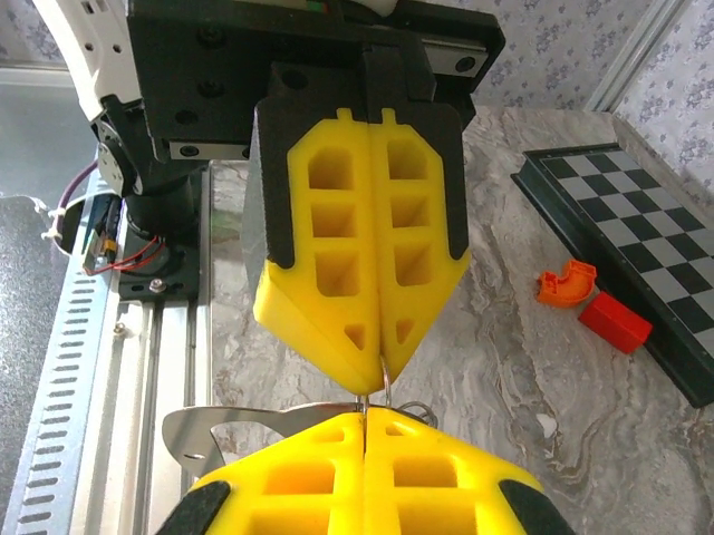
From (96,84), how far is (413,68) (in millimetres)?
315

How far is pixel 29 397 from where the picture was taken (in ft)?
1.10

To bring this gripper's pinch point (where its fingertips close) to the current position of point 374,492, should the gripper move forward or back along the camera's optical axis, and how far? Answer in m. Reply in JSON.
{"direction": "back", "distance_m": 0.032}

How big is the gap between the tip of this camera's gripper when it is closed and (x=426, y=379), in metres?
0.32

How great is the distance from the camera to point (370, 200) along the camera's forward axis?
101 millimetres

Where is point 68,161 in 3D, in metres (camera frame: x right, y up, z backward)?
(-0.332, 0.123, -0.495)

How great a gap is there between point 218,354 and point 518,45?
0.69 m

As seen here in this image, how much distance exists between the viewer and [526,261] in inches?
20.47

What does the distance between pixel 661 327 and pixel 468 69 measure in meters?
0.44

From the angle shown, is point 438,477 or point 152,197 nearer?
point 438,477

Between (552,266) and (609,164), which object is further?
(609,164)

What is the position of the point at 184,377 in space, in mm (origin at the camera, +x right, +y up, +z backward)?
(-147, -92, -366)

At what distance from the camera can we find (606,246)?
1.637ft

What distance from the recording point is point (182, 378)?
0.36 metres

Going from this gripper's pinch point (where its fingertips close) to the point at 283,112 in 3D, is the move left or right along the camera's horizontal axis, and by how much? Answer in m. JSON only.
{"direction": "left", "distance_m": 0.017}

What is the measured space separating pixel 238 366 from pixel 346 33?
0.33 m

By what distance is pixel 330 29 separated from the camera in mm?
105

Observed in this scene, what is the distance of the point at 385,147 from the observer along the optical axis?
0.335 ft

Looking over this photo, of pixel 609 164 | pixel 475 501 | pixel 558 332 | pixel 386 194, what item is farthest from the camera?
pixel 609 164

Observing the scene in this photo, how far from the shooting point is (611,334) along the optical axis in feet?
1.49

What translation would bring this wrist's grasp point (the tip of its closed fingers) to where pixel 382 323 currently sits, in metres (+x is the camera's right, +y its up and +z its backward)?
(0.004, 0.023, -0.007)

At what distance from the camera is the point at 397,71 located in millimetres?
106

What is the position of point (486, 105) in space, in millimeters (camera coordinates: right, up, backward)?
(239, 304, -809)

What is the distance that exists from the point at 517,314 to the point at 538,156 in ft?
0.81

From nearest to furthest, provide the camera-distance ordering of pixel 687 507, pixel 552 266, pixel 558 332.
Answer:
1. pixel 687 507
2. pixel 558 332
3. pixel 552 266

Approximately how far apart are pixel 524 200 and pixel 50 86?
0.66 metres

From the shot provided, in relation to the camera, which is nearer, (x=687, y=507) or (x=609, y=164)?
(x=687, y=507)
